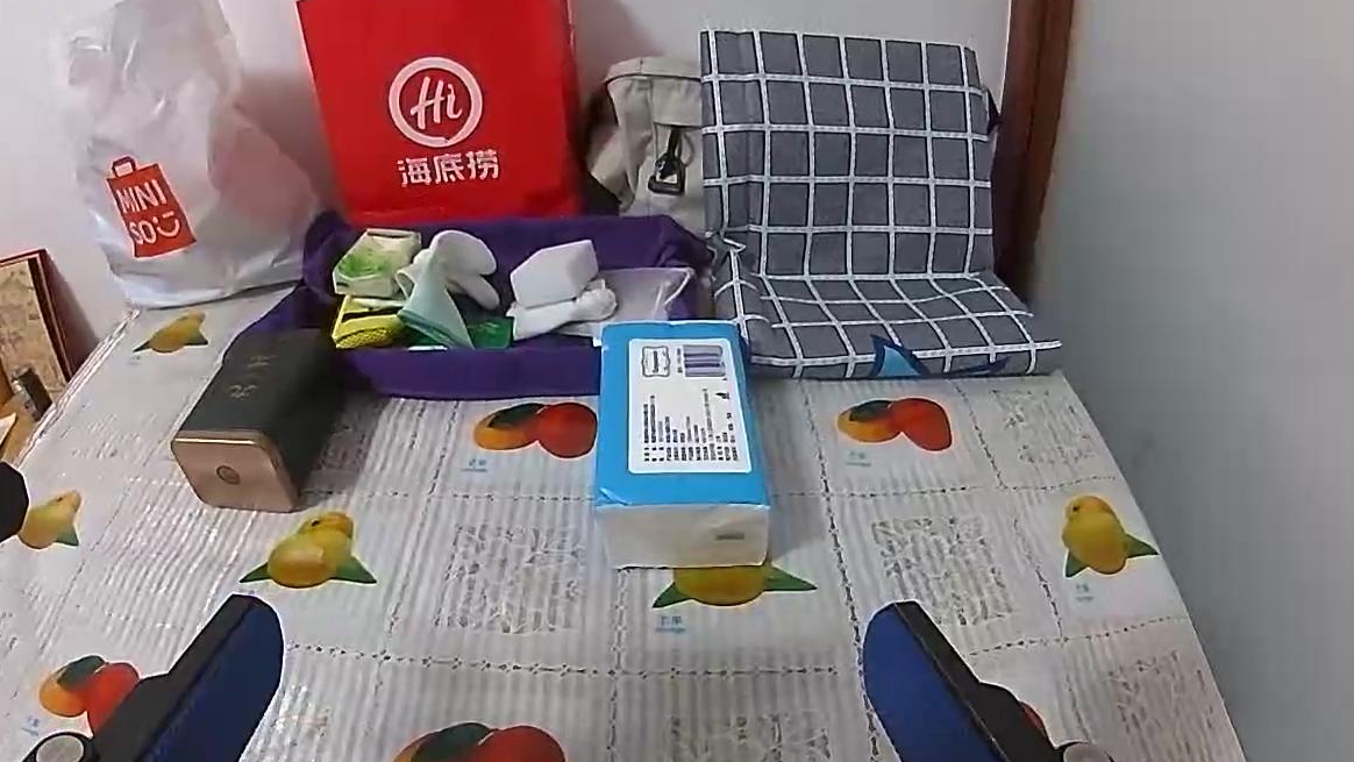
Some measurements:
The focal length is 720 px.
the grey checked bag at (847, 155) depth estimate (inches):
21.5
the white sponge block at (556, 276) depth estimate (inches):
21.8
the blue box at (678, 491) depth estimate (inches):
14.1
